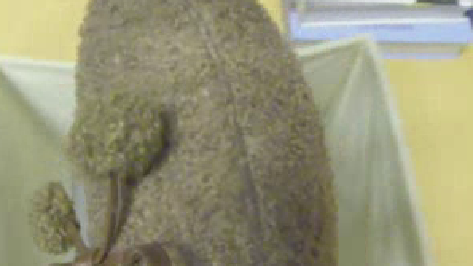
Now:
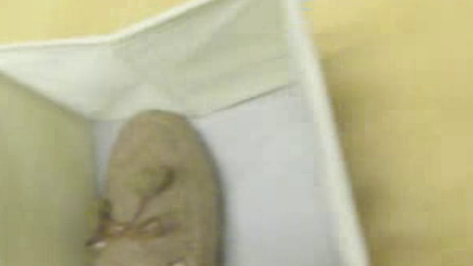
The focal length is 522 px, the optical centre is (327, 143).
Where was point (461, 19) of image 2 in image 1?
[442, 95]
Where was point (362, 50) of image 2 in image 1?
hidden
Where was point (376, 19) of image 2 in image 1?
hidden
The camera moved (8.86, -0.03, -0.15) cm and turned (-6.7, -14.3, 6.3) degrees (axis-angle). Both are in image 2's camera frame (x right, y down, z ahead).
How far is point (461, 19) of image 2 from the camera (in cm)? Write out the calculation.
Match in image 1: (442, 95)
Lens distortion: too large to triangulate
Depth: about 39.5 cm
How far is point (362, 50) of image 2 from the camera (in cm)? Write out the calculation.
Match in image 1: hidden, so can't triangulate
Depth: about 39.1 cm
